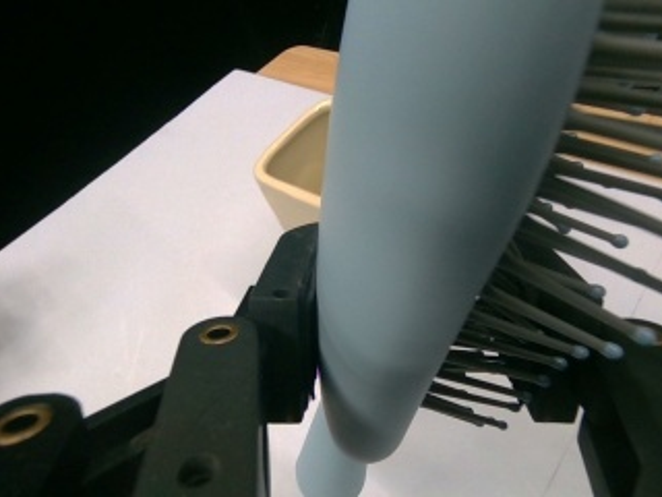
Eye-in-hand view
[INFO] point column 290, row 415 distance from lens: 8.0 cm
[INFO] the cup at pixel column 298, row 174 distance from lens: 29.6 cm
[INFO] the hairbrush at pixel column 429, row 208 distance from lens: 5.2 cm
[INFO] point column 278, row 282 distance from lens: 8.3 cm
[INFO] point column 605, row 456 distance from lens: 6.2 cm
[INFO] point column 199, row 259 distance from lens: 39.0 cm
